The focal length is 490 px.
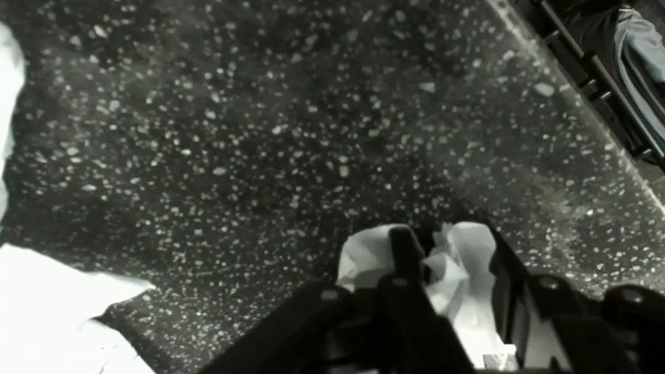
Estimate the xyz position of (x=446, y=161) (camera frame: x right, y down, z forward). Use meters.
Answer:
(0.035, -0.008, 0.150)

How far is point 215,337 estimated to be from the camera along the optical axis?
0.214 meters

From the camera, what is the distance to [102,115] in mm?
148

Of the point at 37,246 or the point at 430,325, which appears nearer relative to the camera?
the point at 430,325

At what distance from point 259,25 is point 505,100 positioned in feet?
0.229

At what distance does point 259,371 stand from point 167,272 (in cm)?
10.8

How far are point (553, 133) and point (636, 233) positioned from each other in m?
0.055

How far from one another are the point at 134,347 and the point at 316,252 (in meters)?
0.106

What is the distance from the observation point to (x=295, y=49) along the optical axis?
13.1 centimetres

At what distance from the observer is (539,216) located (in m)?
0.161

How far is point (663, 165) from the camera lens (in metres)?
0.283

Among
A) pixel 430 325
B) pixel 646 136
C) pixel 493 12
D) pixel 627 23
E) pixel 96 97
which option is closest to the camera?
pixel 430 325

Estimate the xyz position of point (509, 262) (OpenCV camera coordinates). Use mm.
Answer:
(52, 22, 141)

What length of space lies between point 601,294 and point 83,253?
196 millimetres

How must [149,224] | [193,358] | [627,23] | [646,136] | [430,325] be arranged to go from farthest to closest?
[627,23]
[646,136]
[193,358]
[149,224]
[430,325]

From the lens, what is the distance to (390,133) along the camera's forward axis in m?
0.145

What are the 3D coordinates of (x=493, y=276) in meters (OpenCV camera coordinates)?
(0.051, 0.028, 0.152)

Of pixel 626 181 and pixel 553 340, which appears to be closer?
pixel 553 340

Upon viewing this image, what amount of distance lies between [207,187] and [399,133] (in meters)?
0.065

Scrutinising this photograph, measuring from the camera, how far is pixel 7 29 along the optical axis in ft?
0.430

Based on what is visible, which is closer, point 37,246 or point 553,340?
point 553,340

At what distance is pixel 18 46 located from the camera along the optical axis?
13.4 centimetres

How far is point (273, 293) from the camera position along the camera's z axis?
0.633ft
